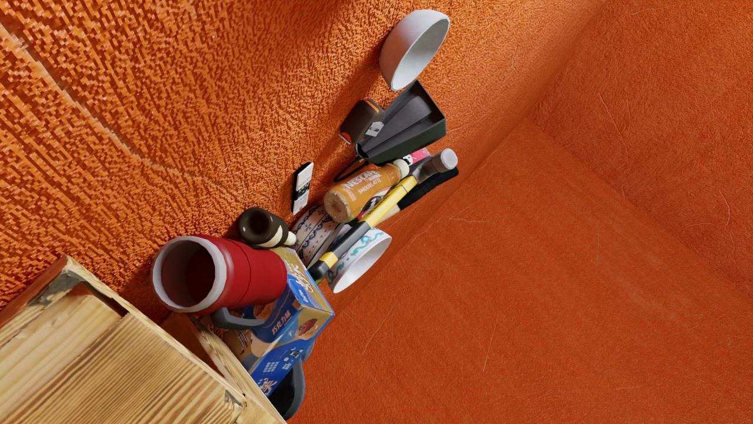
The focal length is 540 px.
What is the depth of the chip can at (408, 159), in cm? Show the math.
Edge pixels: (413, 152), (361, 218)
Actual span across the view ≈ 16.7 cm
Apparent span = √((413 - 361)² + (218 - 152)²) = 84 px
Distance from the camera = focal length × actual span / apparent span = 540 × 16.7 / 84 = 107.4 cm
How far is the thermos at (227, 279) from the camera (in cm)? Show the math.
Edge pixels: (151, 274), (286, 274)
Actual span across the view ≈ 15.7 cm
Apparent span = 286 - 151 = 135 px
Distance from the camera = focal length × actual span / apparent span = 540 × 15.7 / 135 = 62.8 cm
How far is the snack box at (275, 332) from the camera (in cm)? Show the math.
Edge pixels: (306, 268), (235, 355)
Actual span across the view ≈ 16.4 cm
Apparent span = √((306 - 235)² + (355 - 268)²) = 112 px
Distance from the camera = focal length × actual span / apparent span = 540 × 16.4 / 112 = 79.1 cm
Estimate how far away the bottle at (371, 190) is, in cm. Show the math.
Edge pixels: (325, 211), (409, 168)
Actual span across the view ≈ 15.2 cm
Apparent span = √((409 - 325)² + (211 - 168)²) = 94 px
Distance from the camera = focal length × actual span / apparent span = 540 × 15.2 / 94 = 87.3 cm
